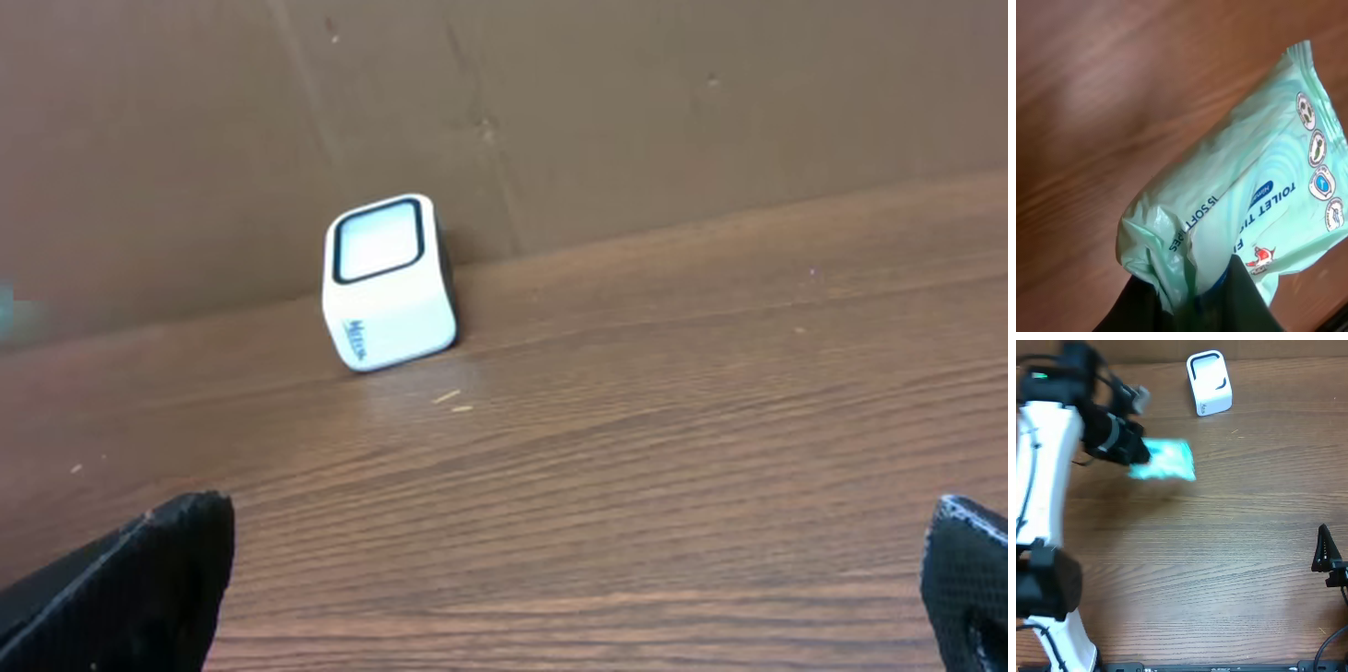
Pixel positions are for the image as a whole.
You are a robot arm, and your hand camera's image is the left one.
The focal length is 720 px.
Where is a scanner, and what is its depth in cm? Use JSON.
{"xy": [385, 283], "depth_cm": 51.8}
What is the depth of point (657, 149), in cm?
60.4
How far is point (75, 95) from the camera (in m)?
0.648
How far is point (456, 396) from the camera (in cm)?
47.9
